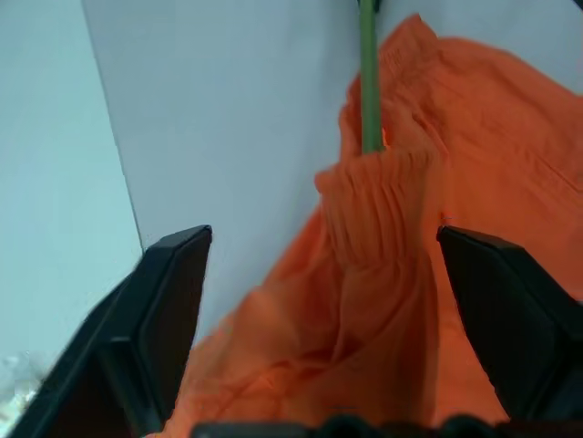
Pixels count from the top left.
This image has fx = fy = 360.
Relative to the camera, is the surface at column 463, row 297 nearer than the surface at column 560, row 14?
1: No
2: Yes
2
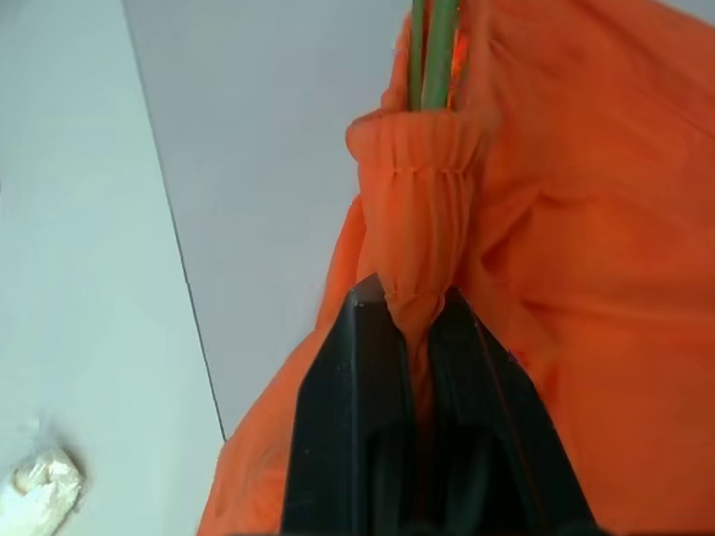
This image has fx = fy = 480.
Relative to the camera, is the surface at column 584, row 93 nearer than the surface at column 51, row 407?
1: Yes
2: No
1
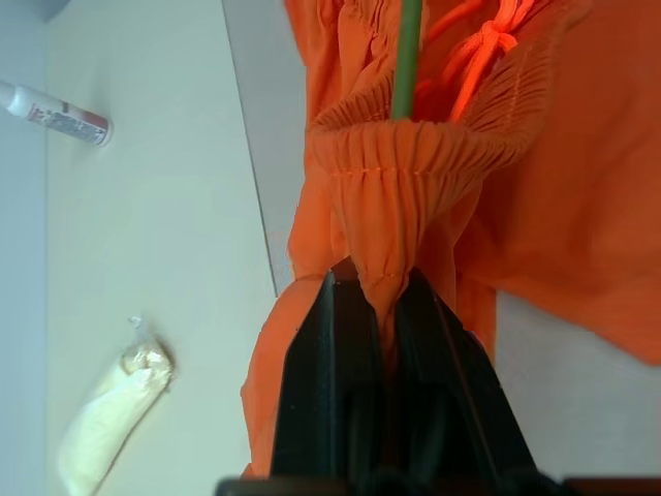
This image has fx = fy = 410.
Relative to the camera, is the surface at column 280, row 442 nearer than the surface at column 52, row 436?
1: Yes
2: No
1
